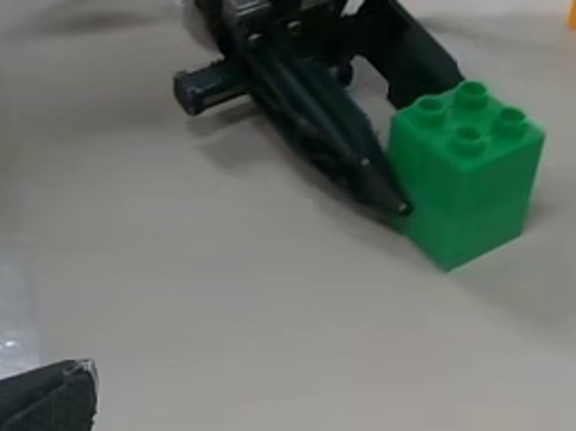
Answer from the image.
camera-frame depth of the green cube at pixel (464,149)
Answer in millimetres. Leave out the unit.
227
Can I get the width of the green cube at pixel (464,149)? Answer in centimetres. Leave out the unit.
4.0
